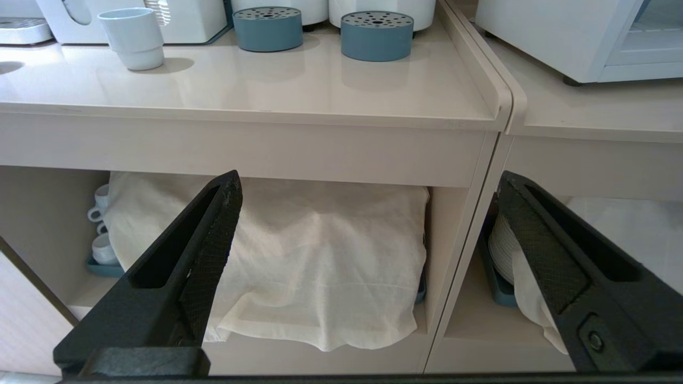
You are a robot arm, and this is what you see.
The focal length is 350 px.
**Question:** Estimate depth: the point at x=296, y=293. Use cm. Leave out the unit.
**Answer:** 72.0

**Question:** What's the z-distance of the point at x=490, y=175 from the camera? Use cm. Leave out the unit.
**Answer:** 44.8

**Question:** Could you check if the point at x=70, y=149 is closer to the camera than 23 cm?
**Answer:** No

**Question:** Q: distance between the point at x=490, y=175 and the point at x=220, y=104? Use cm. Leave out the unit.
**Answer:** 35.2

**Question:** Estimate the distance that separates the point at x=296, y=293 and the point at x=70, y=149. Use cm. Leave out the unit.
**Answer:** 45.9

**Question:** What's the camera depth reading for the point at x=634, y=232? Use cm. Leave out the unit.
**Answer:** 60.3

**Question:** Where along the depth axis is the point at x=220, y=104, counting from the camera? Use cm. Leave out the unit.
**Answer:** 42.8

